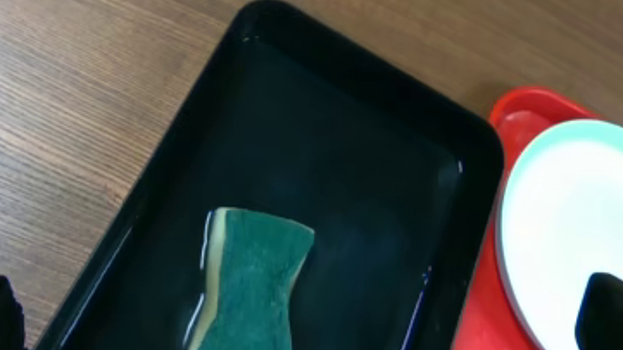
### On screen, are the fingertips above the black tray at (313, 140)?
No.

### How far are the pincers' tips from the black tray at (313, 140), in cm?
26 cm.

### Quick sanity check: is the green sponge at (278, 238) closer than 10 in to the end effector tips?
Yes.

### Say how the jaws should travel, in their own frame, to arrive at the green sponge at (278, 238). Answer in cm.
Left by 1 cm / down by 12 cm / forward by 16 cm.

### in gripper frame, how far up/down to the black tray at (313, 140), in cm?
Down by 10 cm.

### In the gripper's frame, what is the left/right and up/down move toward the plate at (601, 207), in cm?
Right by 22 cm / down by 17 cm.

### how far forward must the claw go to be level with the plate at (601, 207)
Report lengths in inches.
10 in.

